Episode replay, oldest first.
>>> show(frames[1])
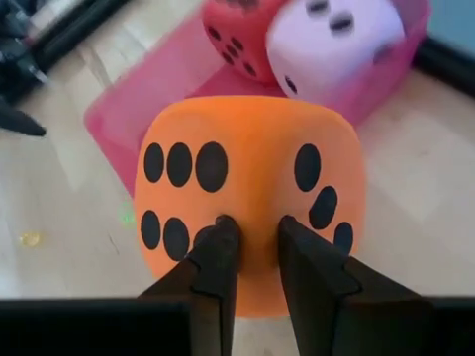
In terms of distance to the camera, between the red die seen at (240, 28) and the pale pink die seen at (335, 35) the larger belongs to the red die.
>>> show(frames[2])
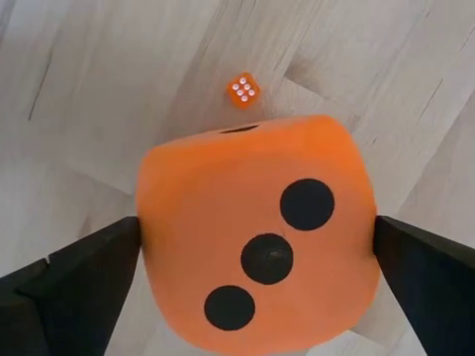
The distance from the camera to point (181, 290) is 10 cm.
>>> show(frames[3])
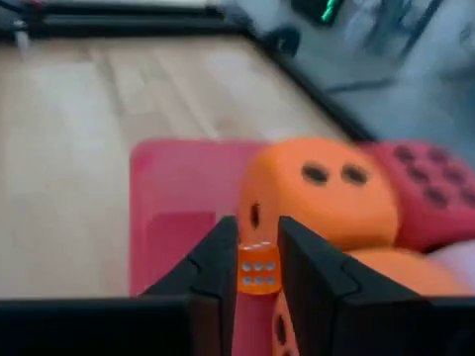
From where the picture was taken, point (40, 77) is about 34 cm away.
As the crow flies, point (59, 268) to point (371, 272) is 20 cm.
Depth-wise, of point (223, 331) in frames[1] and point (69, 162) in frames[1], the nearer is point (223, 331) in frames[1].
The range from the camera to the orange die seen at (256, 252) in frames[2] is 10 cm.
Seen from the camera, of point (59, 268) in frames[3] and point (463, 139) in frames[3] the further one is point (463, 139) in frames[3].
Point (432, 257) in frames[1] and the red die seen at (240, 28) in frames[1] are 22 cm apart.
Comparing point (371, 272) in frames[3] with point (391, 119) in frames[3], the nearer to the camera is point (371, 272) in frames[3].
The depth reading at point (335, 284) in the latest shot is 6 cm.
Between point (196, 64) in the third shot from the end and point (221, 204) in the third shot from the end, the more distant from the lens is point (196, 64) in the third shot from the end.
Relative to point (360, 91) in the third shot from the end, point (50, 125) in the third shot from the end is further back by 20 cm.
